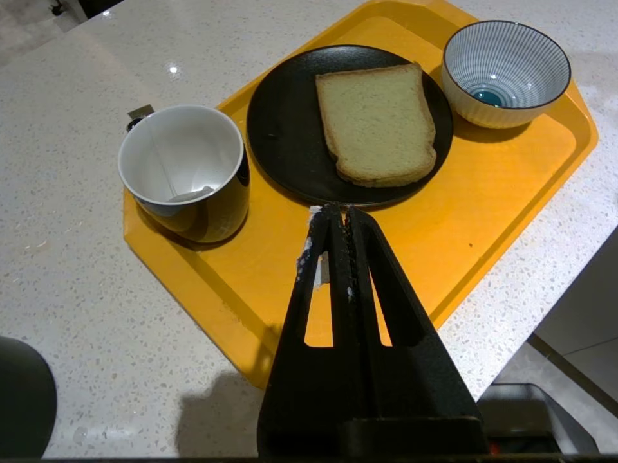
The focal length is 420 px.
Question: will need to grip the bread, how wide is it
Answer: 103mm

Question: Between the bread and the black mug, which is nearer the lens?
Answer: the black mug

